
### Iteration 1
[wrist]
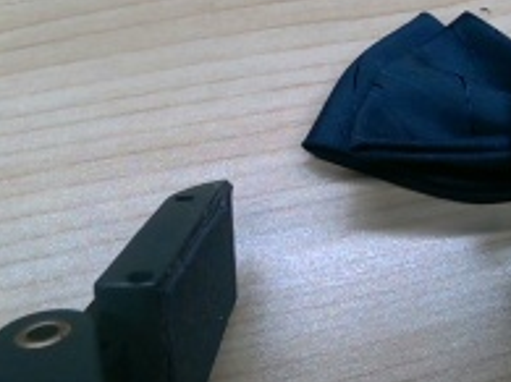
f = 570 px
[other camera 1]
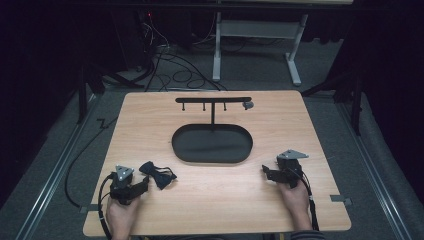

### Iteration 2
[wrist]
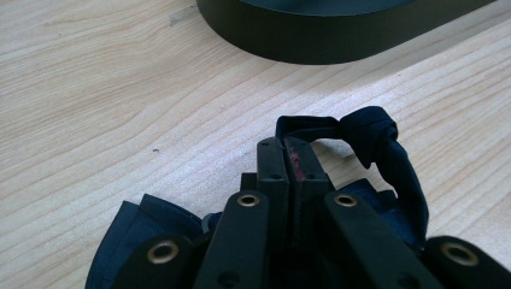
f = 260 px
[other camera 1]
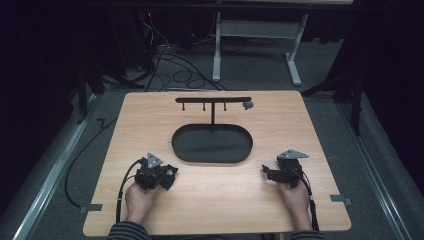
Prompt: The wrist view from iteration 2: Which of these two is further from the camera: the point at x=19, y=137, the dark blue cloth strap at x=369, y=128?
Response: The point at x=19, y=137

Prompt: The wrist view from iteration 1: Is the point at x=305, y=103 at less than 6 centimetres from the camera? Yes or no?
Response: No


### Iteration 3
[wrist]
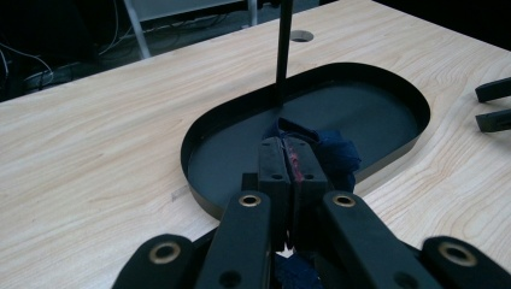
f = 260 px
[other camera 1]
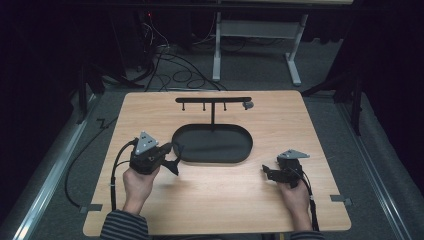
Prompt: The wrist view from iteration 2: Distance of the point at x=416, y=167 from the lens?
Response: About 11.2 centimetres

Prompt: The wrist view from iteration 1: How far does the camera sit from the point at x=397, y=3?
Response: About 14.3 centimetres

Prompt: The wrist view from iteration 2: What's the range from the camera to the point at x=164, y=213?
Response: About 9.0 centimetres

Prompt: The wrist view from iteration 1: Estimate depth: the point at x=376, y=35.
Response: About 13.8 centimetres

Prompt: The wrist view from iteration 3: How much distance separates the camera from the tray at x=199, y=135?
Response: About 29.8 centimetres

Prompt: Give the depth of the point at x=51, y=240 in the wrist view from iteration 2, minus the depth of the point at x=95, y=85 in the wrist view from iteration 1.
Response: -3.3 centimetres

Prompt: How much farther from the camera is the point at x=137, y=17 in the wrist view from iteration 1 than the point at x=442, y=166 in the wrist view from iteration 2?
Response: 3.8 centimetres

